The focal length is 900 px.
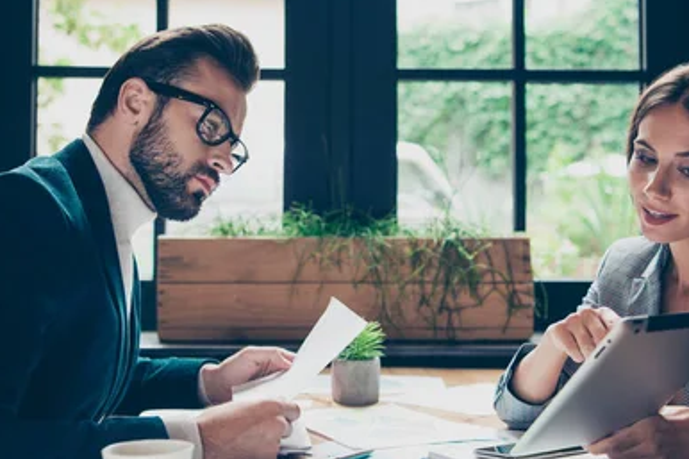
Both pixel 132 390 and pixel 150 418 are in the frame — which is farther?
pixel 132 390

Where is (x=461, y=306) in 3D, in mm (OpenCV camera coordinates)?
(308, 202, 2401)

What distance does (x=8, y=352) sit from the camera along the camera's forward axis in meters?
1.23

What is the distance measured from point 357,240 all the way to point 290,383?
90cm

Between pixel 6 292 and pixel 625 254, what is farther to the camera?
pixel 625 254

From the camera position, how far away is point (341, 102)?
8.69 feet

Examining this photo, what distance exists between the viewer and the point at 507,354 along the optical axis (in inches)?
93.0

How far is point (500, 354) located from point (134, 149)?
116cm

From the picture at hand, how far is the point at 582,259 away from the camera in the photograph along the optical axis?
2.74 metres

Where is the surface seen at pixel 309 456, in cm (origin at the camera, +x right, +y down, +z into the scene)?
(-5, 35, 142)

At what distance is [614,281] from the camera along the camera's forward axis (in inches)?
78.2

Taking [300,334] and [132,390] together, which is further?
[300,334]

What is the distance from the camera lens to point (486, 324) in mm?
2409

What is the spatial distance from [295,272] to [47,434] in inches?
48.1

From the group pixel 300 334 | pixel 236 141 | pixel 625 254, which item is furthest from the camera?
pixel 300 334

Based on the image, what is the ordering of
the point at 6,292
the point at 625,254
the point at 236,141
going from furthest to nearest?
the point at 625,254 → the point at 236,141 → the point at 6,292

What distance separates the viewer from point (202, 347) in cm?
235

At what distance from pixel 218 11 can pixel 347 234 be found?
0.81 metres

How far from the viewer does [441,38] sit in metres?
2.68

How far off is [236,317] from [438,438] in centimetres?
95

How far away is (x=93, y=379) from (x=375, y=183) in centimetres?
136

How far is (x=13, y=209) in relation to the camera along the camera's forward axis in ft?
4.37

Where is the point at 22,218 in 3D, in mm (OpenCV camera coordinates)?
(-476, -16, 1334)
